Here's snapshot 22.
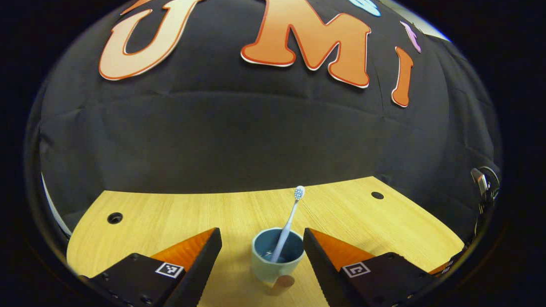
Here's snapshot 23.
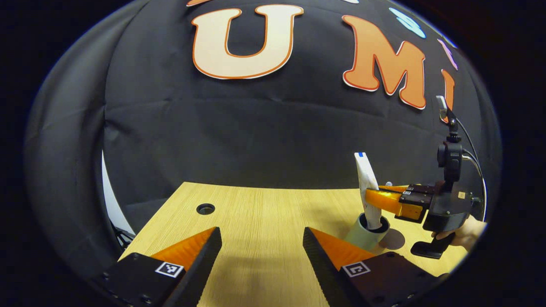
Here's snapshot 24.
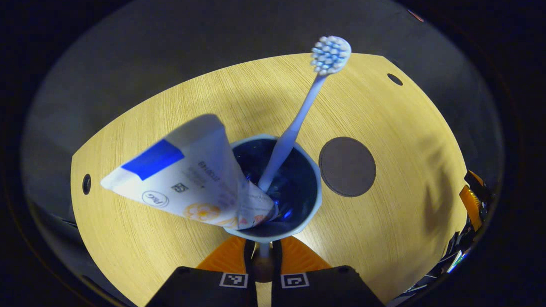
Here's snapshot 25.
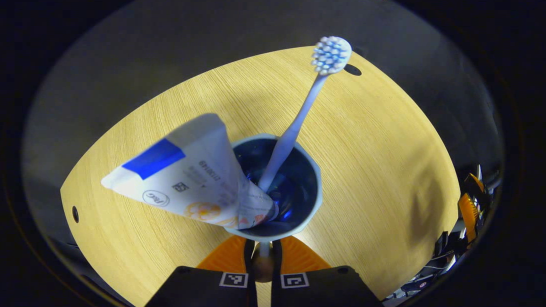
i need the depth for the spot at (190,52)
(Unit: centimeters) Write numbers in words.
Eighteen centimetres
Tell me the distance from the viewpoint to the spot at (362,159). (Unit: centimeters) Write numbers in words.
Twenty-two centimetres
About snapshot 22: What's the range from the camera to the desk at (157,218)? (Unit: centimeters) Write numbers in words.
Thirty centimetres
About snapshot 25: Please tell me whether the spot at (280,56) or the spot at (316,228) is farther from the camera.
The spot at (280,56)
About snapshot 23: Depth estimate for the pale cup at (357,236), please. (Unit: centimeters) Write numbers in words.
Twenty-five centimetres
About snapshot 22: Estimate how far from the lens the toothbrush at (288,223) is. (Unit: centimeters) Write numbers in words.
Twenty-three centimetres
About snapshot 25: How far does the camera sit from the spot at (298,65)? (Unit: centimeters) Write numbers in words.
Twenty-eight centimetres
